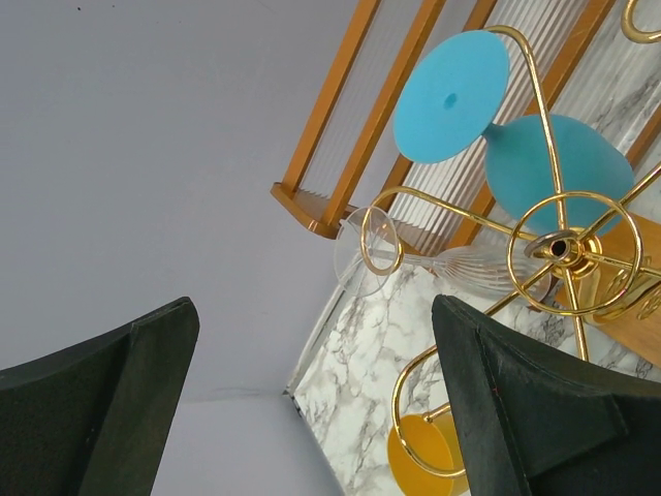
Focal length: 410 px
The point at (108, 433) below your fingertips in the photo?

Yes

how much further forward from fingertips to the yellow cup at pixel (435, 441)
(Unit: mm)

Approximately 36mm

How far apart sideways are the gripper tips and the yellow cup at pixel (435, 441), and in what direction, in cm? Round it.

11cm right

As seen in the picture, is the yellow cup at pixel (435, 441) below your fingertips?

Yes

